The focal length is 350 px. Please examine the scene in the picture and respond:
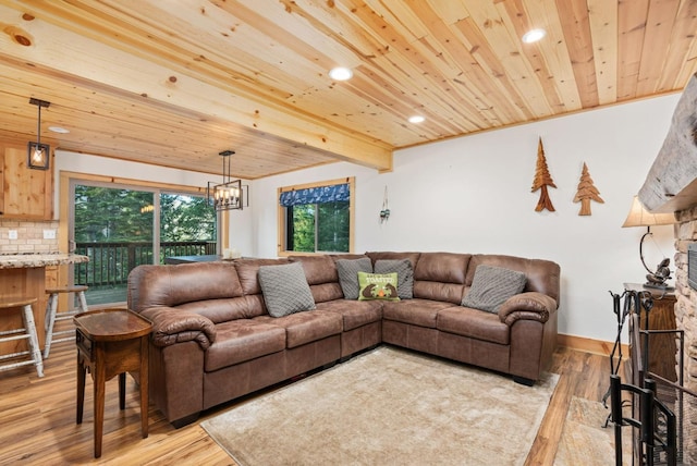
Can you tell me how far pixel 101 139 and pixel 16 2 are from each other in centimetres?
290

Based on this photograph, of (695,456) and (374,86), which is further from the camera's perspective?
(374,86)

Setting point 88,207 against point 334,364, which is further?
point 88,207

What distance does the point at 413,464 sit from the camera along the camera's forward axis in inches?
72.2

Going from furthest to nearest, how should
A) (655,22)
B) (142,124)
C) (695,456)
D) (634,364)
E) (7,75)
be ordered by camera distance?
(142,124) → (7,75) → (655,22) → (695,456) → (634,364)

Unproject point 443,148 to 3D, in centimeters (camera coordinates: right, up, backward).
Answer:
(124, 109, -450)

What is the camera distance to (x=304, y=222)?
6430mm

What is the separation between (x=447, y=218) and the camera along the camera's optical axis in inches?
176

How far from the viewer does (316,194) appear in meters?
6.01

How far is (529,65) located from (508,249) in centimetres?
205

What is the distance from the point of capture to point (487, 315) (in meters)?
3.12

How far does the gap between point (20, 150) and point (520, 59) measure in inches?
218

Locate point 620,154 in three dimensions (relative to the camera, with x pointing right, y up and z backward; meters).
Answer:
(2.60, 0.75, -3.31)

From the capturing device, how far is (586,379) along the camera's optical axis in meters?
2.85

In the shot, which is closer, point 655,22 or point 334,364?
point 655,22

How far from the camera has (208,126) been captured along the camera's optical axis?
12.9 ft

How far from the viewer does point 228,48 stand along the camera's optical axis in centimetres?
236

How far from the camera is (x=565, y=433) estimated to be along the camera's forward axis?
210 centimetres

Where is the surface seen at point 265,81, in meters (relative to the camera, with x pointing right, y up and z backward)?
(-0.69, 1.26, -2.88)

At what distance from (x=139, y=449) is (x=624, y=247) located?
4170 mm

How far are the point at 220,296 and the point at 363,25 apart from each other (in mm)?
2335

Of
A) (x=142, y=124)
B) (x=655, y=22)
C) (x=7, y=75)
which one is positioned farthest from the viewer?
(x=142, y=124)

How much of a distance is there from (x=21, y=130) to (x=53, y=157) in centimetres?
75
